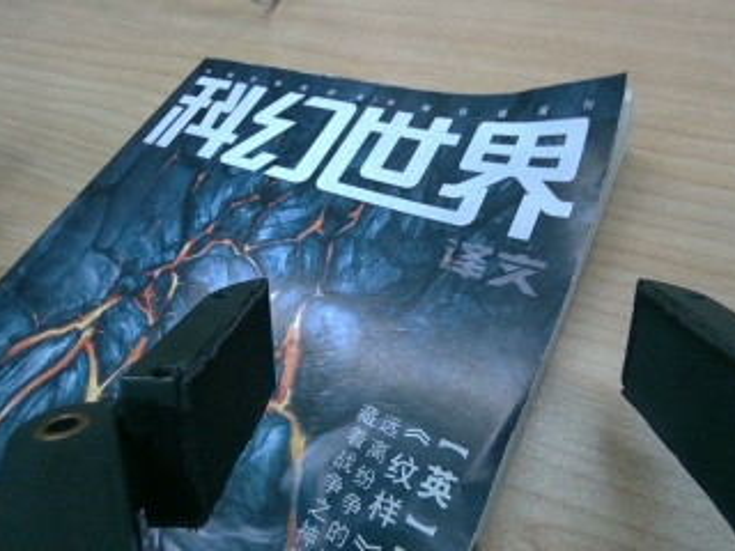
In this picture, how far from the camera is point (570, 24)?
191 mm
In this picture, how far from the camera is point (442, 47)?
204 mm
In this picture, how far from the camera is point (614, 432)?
114 mm
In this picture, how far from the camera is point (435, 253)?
142 mm
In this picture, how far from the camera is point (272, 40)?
240 mm
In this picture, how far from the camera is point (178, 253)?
169 mm
